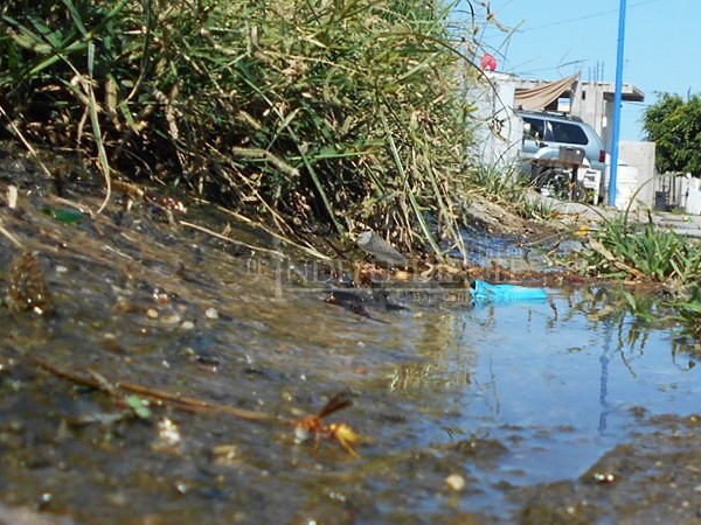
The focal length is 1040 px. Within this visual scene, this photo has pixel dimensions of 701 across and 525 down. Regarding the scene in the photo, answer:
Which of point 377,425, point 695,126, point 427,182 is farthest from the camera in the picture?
point 695,126

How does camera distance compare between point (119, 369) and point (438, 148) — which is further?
point (438, 148)

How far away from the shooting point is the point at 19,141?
3.29m

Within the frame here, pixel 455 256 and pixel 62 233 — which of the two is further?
pixel 455 256

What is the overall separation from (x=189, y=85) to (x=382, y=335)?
1.14m

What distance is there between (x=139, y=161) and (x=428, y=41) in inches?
56.9

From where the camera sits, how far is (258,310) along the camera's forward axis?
2900 millimetres

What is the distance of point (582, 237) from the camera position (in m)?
6.74

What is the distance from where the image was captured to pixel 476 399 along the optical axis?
2535 millimetres

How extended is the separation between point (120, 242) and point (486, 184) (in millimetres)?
6519

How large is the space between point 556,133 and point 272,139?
52.9 feet

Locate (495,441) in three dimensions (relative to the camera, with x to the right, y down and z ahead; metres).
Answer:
(0.30, 0.37, 2.15)

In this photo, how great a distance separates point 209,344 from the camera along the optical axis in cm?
240

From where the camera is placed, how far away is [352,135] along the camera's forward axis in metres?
4.22

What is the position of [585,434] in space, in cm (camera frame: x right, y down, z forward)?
(53, 38, 231)

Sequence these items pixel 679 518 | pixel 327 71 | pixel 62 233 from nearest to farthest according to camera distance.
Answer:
pixel 679 518 < pixel 62 233 < pixel 327 71

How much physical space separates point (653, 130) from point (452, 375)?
4219 centimetres

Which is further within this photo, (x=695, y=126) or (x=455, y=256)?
(x=695, y=126)

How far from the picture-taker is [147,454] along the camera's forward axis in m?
1.68

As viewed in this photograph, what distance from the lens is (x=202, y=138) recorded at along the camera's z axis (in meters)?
3.81

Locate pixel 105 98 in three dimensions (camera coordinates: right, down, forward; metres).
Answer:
(-0.81, -0.54, 3.45)

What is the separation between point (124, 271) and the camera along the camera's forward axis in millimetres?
2615

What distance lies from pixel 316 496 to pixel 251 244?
2.05 metres
